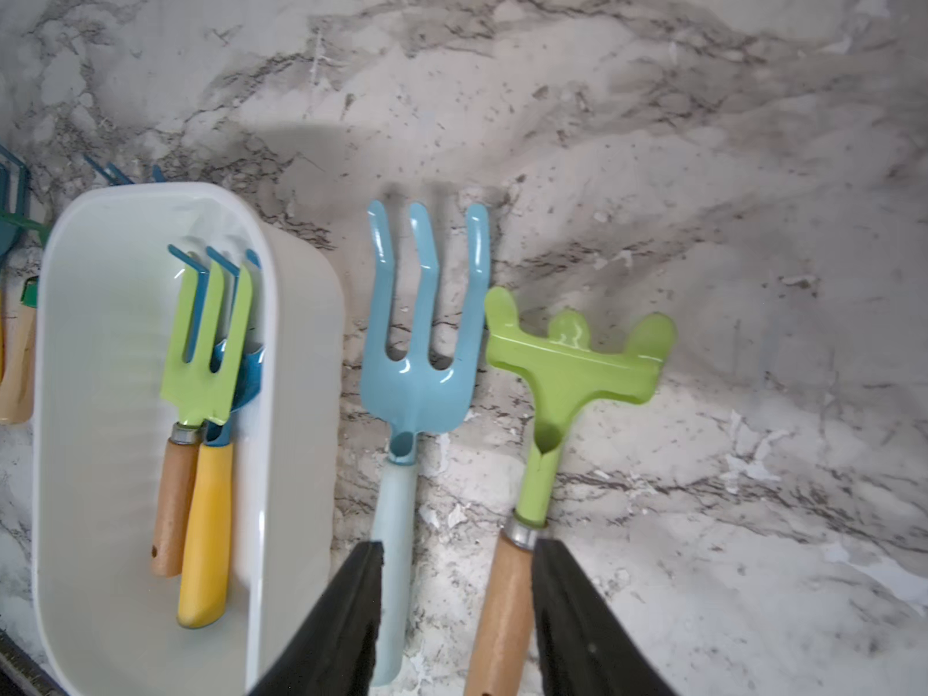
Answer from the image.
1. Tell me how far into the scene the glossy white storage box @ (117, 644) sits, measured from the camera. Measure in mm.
Approximately 221 millimetres
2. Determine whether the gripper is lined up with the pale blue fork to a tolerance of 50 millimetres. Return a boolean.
True
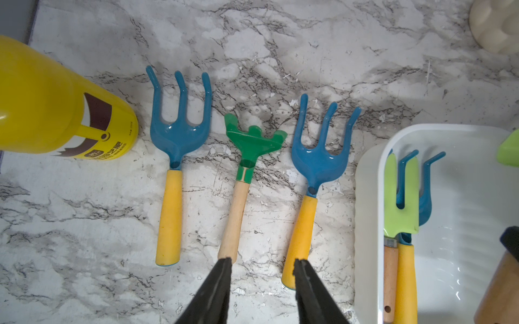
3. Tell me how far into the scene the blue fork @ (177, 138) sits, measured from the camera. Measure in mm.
Approximately 223 millimetres
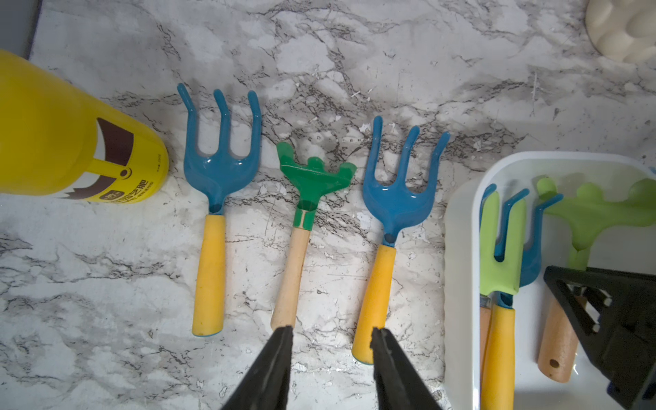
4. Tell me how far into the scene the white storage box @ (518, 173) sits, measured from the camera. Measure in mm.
Approximately 192 millimetres
